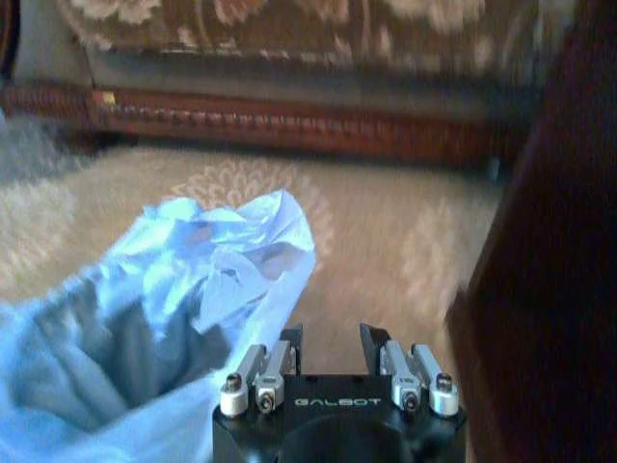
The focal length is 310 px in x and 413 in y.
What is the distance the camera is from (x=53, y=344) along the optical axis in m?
0.247

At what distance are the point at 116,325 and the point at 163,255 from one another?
0.059 m

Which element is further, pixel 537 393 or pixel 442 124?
pixel 442 124

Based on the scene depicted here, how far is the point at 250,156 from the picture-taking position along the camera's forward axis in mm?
918

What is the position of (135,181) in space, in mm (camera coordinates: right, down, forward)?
(-472, -112, 836)

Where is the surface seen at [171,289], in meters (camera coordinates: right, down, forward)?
(-0.123, 0.034, 0.274)

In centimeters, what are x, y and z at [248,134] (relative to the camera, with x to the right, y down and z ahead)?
(-16.2, -19.8, 80.1)

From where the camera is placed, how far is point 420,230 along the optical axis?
0.748m

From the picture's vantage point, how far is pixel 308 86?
2.414ft

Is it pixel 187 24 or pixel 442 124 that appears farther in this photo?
pixel 442 124

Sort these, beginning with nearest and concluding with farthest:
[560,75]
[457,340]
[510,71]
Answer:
1. [560,75]
2. [457,340]
3. [510,71]

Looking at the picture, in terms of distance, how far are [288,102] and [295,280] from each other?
57.6cm

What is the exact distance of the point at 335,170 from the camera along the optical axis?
88.7 cm

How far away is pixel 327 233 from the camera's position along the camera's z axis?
73.3cm

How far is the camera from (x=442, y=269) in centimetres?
67.3

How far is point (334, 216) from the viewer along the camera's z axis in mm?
771

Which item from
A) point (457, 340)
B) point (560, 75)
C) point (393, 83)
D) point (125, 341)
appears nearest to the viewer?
point (125, 341)

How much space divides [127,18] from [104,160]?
15.47 inches

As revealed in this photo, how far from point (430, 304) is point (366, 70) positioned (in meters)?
0.403

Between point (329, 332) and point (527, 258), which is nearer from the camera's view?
point (527, 258)

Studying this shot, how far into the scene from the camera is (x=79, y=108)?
79.6cm

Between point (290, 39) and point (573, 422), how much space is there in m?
0.642

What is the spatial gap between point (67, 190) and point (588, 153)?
1060 mm
